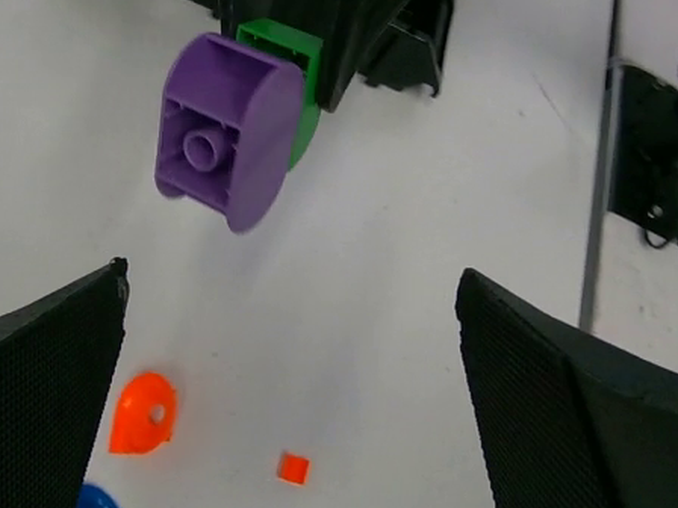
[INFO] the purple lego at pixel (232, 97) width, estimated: 0.047 m
